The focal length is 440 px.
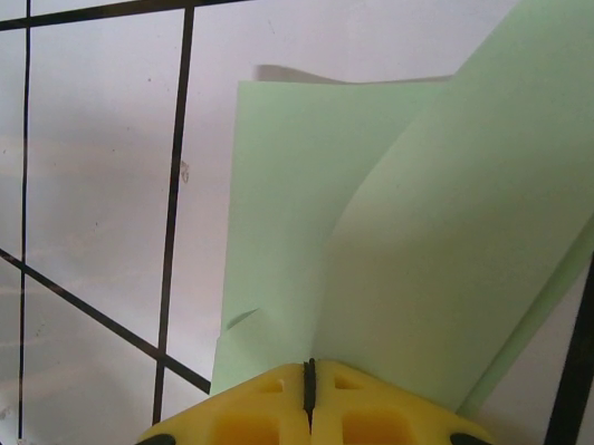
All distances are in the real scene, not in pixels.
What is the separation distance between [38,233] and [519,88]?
180 mm

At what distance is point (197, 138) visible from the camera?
0.376ft

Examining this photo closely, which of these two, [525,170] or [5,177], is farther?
[5,177]

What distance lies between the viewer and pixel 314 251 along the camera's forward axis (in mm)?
91

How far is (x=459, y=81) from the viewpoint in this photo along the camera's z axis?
7.0 centimetres

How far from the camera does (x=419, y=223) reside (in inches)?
2.96

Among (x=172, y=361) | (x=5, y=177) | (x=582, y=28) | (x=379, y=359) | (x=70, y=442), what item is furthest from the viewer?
(x=5, y=177)

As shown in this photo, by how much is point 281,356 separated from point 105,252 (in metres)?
0.08

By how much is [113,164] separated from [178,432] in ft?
0.33

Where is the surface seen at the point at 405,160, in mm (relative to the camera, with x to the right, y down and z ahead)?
(19, -11, 76)

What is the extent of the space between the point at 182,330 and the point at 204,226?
0.103ft

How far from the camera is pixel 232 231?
0.353 ft

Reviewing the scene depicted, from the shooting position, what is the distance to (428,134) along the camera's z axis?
0.241ft

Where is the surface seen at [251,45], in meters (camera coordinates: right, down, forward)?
(-0.010, -0.041, 0.101)

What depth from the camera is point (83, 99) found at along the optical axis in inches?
5.89

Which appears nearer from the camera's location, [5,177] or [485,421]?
[485,421]

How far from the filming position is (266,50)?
99 mm
